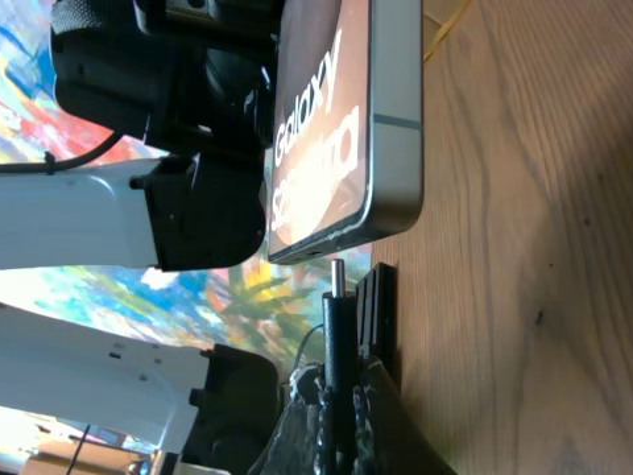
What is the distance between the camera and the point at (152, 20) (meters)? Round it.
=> 0.15 meters
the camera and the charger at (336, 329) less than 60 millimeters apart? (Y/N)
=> N
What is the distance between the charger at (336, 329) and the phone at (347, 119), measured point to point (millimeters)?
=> 40 millimeters
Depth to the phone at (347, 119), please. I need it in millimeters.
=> 72 millimeters
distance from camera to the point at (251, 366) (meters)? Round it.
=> 0.35 meters
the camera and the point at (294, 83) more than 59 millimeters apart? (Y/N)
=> Y
